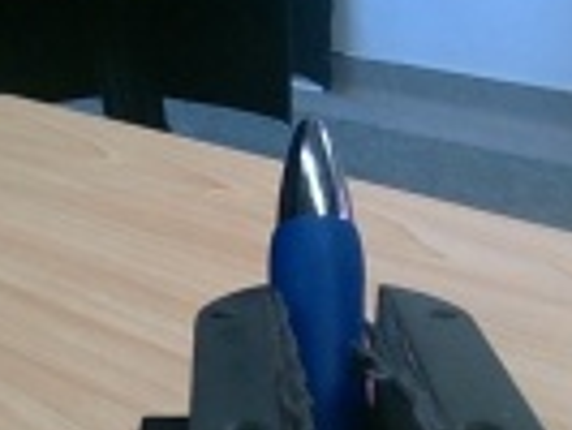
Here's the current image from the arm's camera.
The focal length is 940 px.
Query: Which is farther away in this picture, the blue pen at pixel column 320, row 303 or the spot at column 333, row 27? Answer "unknown" if you can't see it.
Result: The spot at column 333, row 27 is the more distant one.
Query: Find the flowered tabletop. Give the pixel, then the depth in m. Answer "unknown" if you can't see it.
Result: unknown
Query: How far is the spot at column 19, row 144 from where the picture was taken in m?
Result: 0.60 m or so.
Query: Is the gap between the camera and the spot at column 148, row 49 smaller than 2 m? Write 1 for yes and 0 for no.
Result: 1
